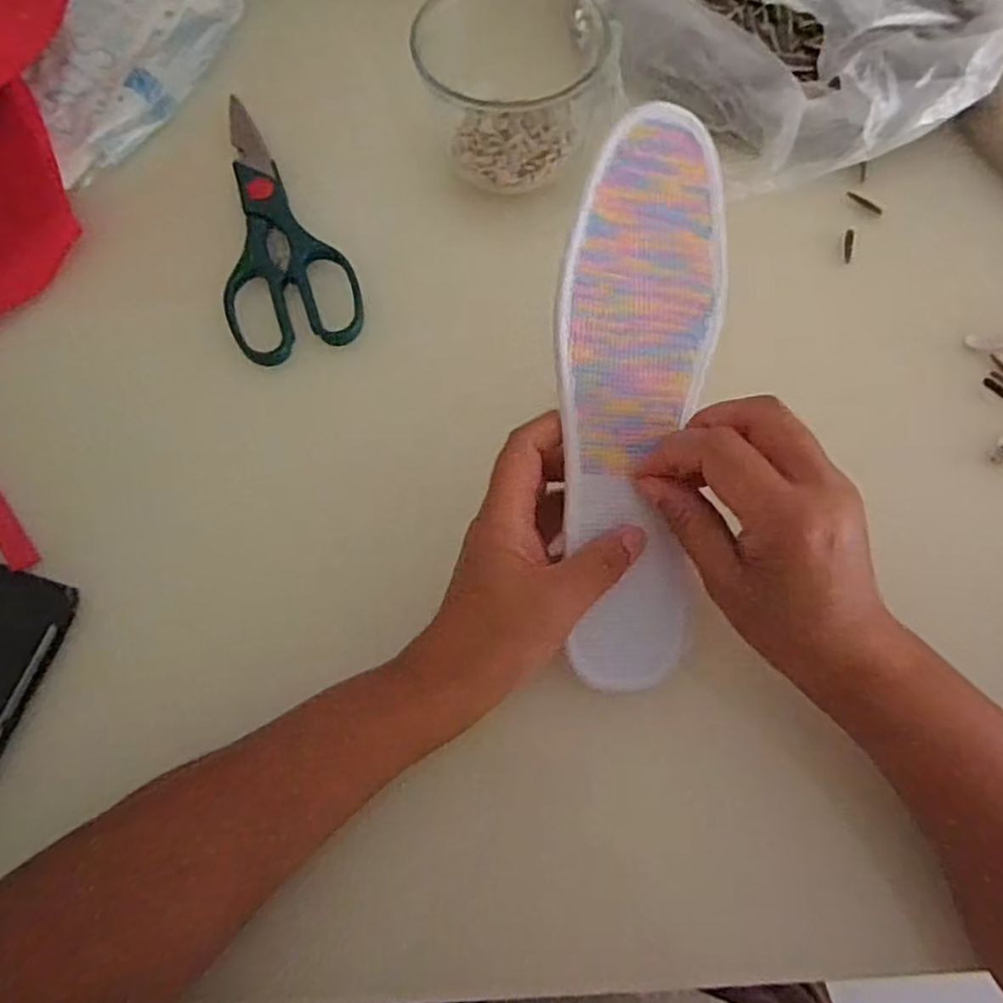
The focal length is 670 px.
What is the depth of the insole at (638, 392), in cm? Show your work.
Edges: (664, 104), (596, 688)
Real span across the view ≈ 25.6 cm
Span in the image = √((664 - 596)² + (688 - 104)²) = 588 px
Distance from the camera = focal length · real span / span in the image = 670 · 25.6 / 588 = 29.2 cm
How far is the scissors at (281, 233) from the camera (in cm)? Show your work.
Edges: (229, 105), (295, 338)
Real span across the view ≈ 15.1 cm
Span in the image = √((295 - 229)² + (338 - 105)²) = 242 px
Distance from the camera = focal length · real span / span in the image = 670 · 15.1 / 242 = 41.8 cm
